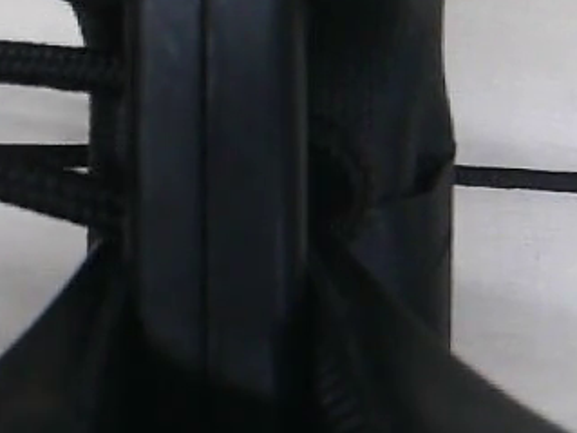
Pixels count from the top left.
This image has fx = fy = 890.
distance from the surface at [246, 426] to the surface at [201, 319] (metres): 0.012
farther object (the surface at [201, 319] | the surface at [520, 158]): surface at [520, 158]
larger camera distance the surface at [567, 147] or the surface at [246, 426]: surface at [567, 147]
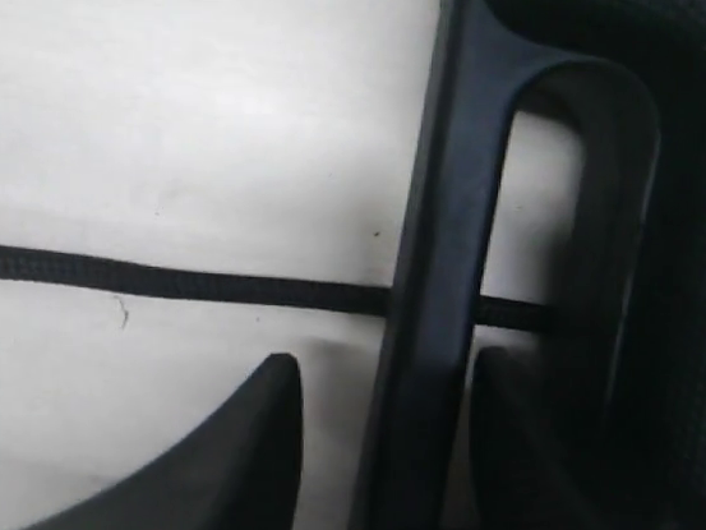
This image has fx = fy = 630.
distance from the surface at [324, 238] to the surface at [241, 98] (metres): 0.038
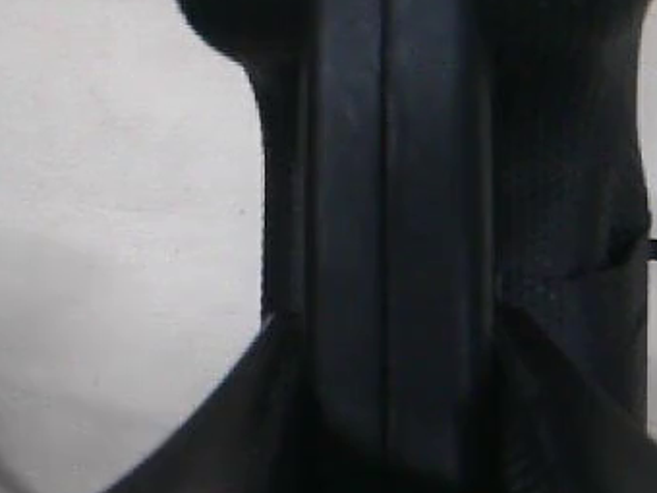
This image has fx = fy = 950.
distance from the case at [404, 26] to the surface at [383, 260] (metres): 0.025
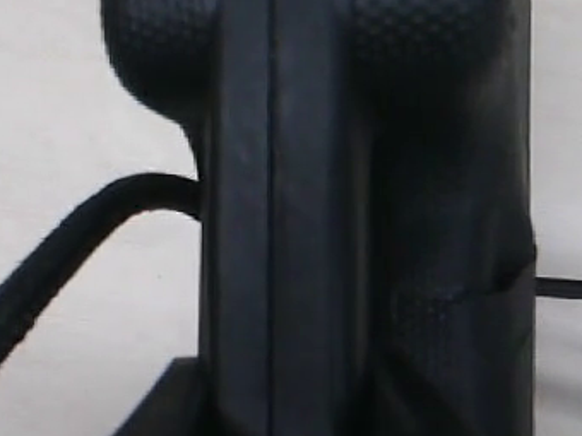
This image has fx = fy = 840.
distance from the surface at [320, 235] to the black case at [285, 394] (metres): 0.020
